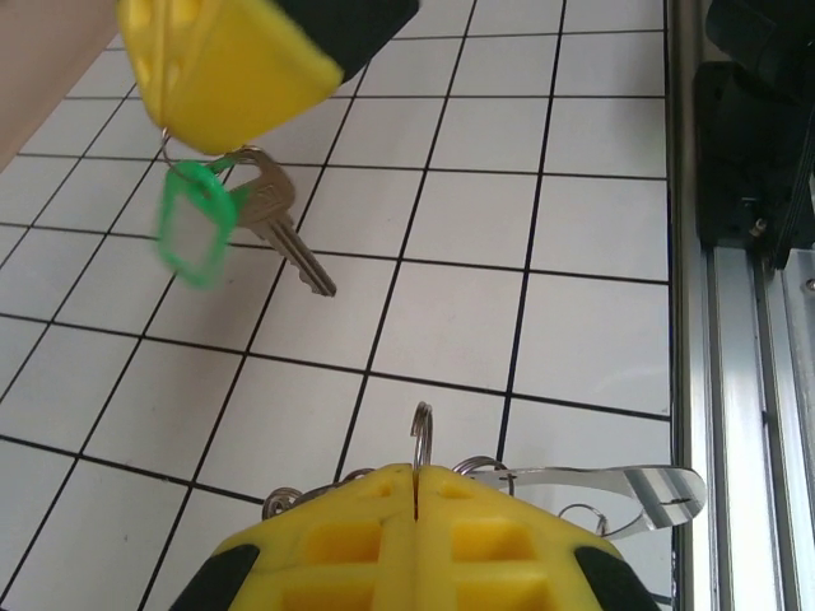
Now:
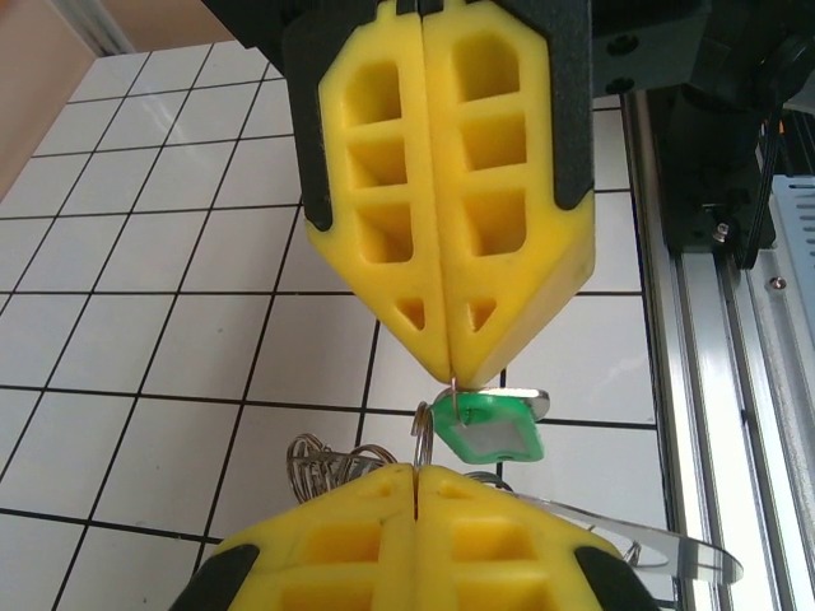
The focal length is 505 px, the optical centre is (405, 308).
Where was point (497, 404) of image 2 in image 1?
moved
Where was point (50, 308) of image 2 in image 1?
[64, 244]
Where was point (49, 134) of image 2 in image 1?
[82, 76]
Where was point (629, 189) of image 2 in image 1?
[665, 177]
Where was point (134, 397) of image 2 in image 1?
[138, 338]
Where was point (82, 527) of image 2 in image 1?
[72, 460]
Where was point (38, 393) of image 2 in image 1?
[44, 326]
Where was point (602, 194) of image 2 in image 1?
[636, 180]
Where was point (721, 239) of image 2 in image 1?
[757, 234]
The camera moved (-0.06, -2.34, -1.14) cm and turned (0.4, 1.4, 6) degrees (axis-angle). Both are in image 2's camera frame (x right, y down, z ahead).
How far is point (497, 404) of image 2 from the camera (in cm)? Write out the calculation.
Match in image 1: it moved, so can't triangulate
Estimated depth ≈ 10.0 cm
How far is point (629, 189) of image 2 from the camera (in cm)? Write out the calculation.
Match in image 1: (665, 177)
Lens distortion: small
Corrected for the turn = (665, 177) rotated by (-0.4, -1.4, -6) degrees = (634, 157)
Parallax in y = 157 - 189 = -32 px
Pixels from centre = 157 - 308 = -151 px
Depth = (focal length × move down - pixels from centre × move ahead) / parallax = (505 × (-2.34) - (-151) × (-1.14)) / (-32) = (-1181.7 - 172.14) / (-32) = -1353.84 / (-32) = 42.3 cm
